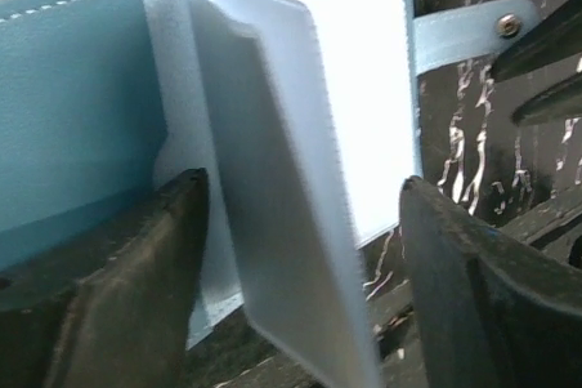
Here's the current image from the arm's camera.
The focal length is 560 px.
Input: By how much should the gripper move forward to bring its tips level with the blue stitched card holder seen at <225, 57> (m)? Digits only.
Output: 0.011
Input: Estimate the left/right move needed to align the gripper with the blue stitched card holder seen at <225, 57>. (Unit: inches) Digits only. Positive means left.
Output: +0.7
